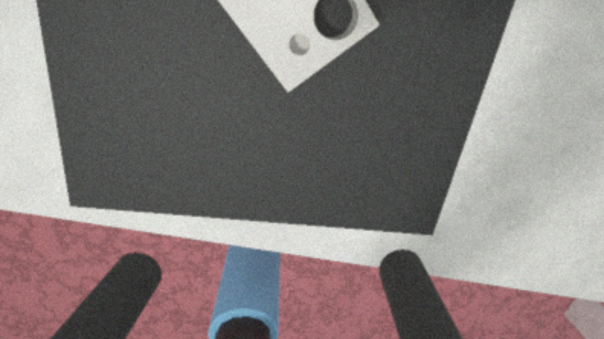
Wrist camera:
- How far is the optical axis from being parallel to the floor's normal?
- ~26 deg
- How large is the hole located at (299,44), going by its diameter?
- ~1.8 centimeters
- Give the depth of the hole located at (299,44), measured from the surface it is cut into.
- ~1.8 centimeters
